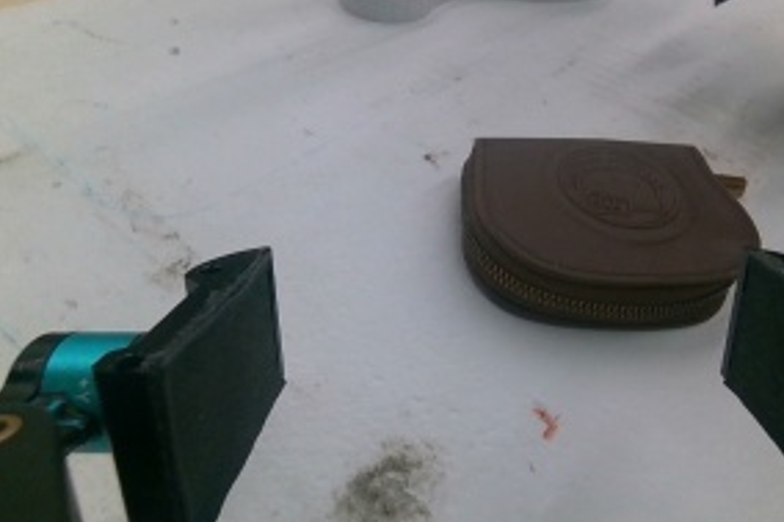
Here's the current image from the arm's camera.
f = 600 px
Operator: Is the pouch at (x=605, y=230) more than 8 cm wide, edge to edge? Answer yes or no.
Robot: yes
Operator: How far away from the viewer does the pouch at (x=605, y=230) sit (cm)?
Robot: 20.9 cm
